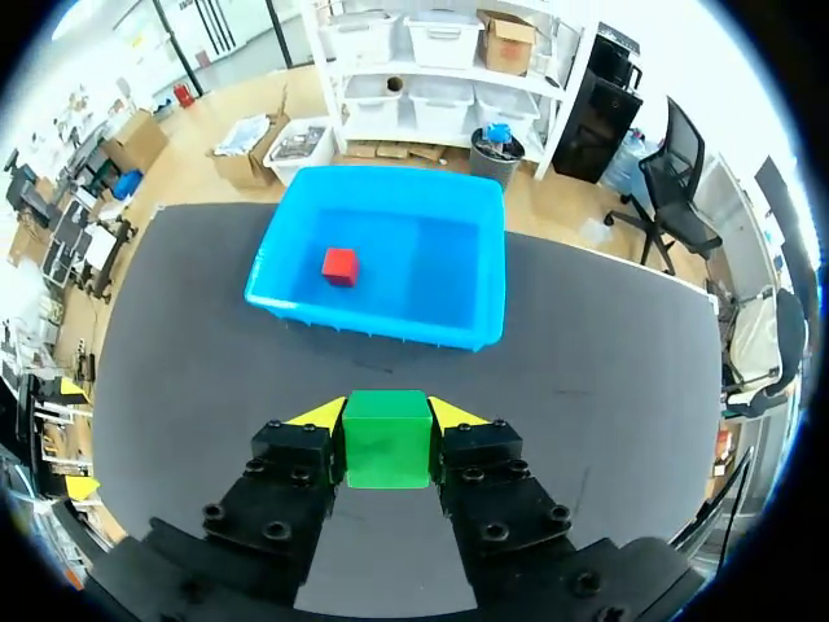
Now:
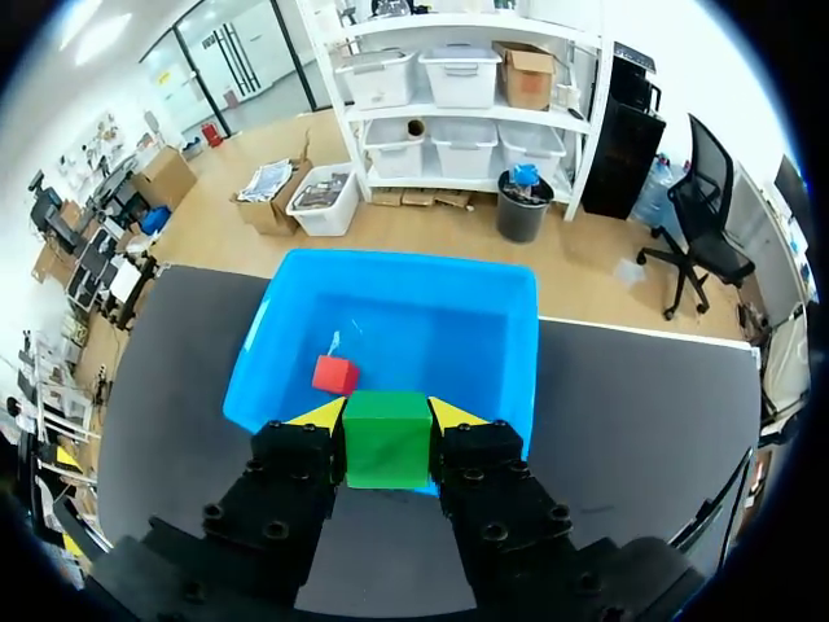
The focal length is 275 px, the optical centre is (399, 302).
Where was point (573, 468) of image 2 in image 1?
[543, 352]
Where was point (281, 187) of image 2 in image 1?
[259, 140]
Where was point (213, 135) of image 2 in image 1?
[184, 95]
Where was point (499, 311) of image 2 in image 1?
[472, 221]
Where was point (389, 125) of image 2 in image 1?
[368, 81]
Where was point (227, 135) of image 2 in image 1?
[199, 95]
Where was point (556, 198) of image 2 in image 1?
[527, 157]
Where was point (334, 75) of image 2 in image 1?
[319, 33]
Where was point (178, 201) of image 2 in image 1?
[149, 163]
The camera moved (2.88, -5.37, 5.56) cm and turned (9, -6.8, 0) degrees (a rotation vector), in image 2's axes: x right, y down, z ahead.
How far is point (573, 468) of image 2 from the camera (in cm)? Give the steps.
Match in image 1: (543, 352)
Lens distortion: too large to triangulate
Estimated depth: about 16.9 cm
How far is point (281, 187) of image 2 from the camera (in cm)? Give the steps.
Match in image 1: (259, 140)
Lens distortion: too large to triangulate
Estimated depth: about 124.4 cm
